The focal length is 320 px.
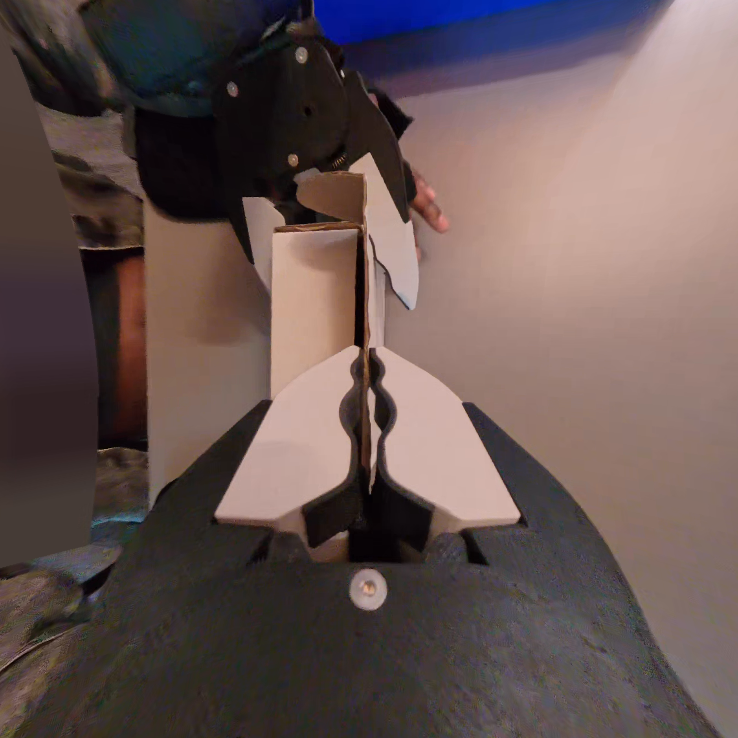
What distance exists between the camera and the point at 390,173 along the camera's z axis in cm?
17.0

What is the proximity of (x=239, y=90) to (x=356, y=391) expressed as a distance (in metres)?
0.172

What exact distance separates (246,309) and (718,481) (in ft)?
1.351

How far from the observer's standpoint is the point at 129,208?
13.87 inches

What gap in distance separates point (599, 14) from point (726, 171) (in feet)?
0.485

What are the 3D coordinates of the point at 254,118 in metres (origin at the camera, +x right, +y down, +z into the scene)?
(-0.060, -0.132, 0.167)

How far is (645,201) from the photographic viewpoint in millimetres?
239

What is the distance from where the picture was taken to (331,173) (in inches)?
6.47

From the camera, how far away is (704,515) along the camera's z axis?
24.5cm

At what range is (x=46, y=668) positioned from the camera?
203mm

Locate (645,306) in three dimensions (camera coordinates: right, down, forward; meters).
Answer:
(0.210, -0.047, 0.243)

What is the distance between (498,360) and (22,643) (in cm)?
38.8

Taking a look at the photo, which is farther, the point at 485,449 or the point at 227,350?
the point at 227,350

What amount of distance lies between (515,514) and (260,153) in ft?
0.675

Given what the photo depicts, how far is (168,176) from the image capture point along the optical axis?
0.924ft

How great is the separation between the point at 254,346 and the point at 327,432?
24.0cm

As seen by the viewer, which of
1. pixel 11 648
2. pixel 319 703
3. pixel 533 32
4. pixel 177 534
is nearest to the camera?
pixel 319 703

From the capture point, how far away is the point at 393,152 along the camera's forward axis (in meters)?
0.166

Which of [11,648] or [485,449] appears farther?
[11,648]

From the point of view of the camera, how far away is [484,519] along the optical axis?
0.064m

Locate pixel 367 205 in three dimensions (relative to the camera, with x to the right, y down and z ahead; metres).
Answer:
(-0.001, -0.093, 0.181)

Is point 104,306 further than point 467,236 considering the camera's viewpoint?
Yes

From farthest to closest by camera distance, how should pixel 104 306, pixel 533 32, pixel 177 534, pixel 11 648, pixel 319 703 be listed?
pixel 104 306, pixel 533 32, pixel 11 648, pixel 177 534, pixel 319 703
